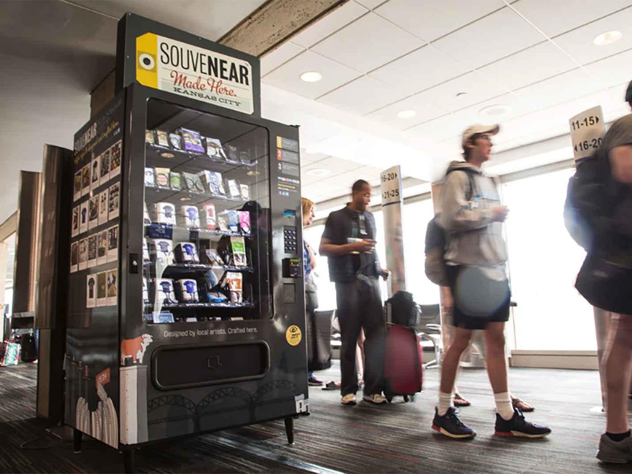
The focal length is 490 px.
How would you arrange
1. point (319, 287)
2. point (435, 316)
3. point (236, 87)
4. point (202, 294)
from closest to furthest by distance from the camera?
point (202, 294) < point (236, 87) < point (435, 316) < point (319, 287)

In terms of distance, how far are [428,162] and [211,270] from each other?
4759 mm

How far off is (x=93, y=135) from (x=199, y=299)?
1.04 meters

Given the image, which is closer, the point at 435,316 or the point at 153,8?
the point at 153,8

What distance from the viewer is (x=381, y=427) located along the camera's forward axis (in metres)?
2.66

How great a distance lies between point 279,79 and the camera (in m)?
4.68

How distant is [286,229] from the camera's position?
8.63ft

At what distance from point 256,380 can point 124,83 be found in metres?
1.71

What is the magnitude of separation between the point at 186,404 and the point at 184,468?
10.1 inches

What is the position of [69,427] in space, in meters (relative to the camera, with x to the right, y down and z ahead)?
(-1.40, 1.08, 2.78)

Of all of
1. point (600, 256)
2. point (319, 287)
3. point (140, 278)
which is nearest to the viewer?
point (600, 256)

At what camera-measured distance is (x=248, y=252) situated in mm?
2686

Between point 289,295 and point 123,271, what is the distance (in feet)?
2.78

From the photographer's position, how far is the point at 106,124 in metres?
2.44

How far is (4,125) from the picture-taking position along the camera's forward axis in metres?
5.73

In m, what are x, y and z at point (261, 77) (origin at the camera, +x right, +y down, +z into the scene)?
(-0.52, -1.53, 4.66)

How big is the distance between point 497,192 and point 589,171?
0.70 metres

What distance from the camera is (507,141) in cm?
633

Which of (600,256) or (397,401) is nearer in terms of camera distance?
(600,256)

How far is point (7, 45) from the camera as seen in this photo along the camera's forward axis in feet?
12.8

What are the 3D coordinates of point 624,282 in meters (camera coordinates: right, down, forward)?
(1.08, 0.16, 1.68)

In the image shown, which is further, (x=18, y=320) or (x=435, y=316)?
(x=435, y=316)

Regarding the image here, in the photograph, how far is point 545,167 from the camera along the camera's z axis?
692 cm
